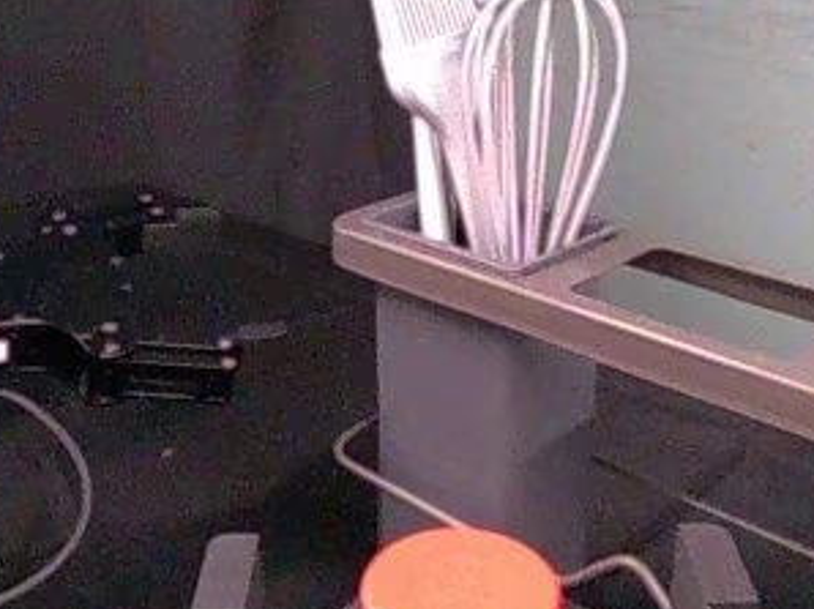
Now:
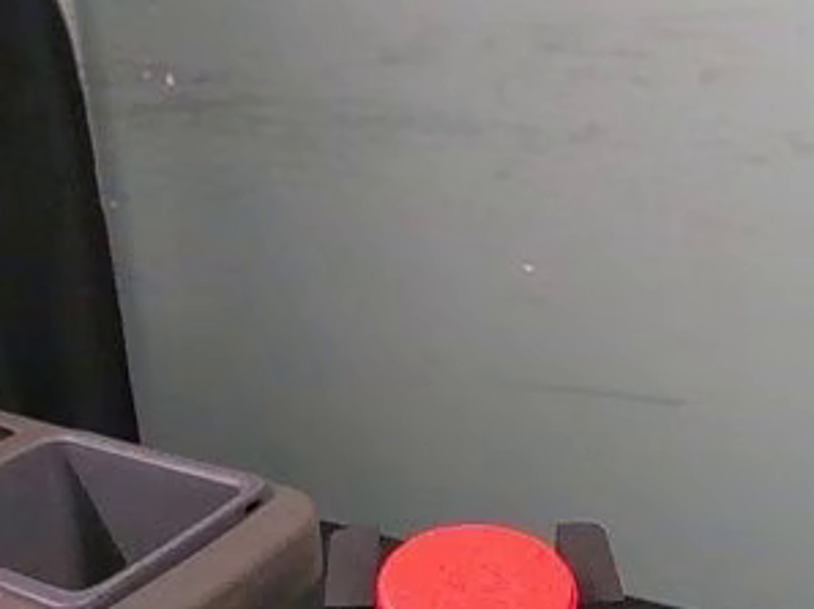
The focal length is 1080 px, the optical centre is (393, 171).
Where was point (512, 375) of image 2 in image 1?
out of view
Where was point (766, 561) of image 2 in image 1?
out of view
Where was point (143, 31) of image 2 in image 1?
out of view
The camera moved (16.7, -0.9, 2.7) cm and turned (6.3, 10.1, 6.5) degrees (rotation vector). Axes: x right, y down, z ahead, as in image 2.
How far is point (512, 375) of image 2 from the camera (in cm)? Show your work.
Match in image 1: out of view, so can't triangulate
Depth by eye: about 79.8 cm
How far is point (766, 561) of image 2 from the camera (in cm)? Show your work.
Match in image 1: out of view, so can't triangulate
Depth by eye: about 72.9 cm
